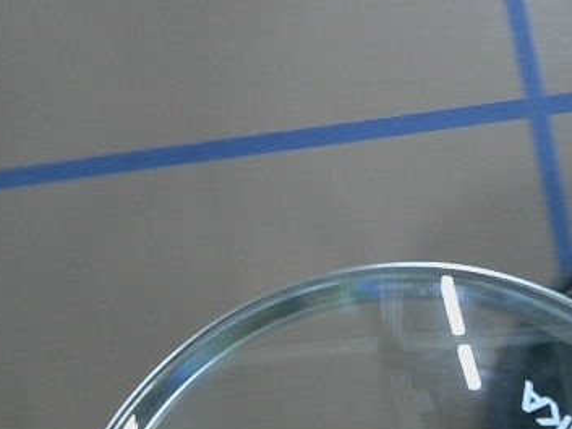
1. Next: depth of the surface at (407, 156) minus depth of the surface at (467, 276). I need it in cm.
14.5 centimetres.
2. Give the depth of the surface at (175, 16) relative to the camera. I need it in cm.
40.3 centimetres.
3. What is the true 3D distance from the surface at (407, 156) to the surface at (303, 80) in cm?
6.5 centimetres.
4. Depth reading at the surface at (303, 80) in cm?
38.8 centimetres.
5. Depth to the surface at (504, 209), please. I need it in cm.
36.2 centimetres.
6. Roughly how far is the surface at (467, 276) from the surface at (47, 235) in the actual scene in cm?
23.5 centimetres.
7. distance from camera to the surface at (571, 57) in cm?
37.3 centimetres.
8. Distance, the surface at (175, 16) to the surface at (504, 209) in cm?
19.4 centimetres.
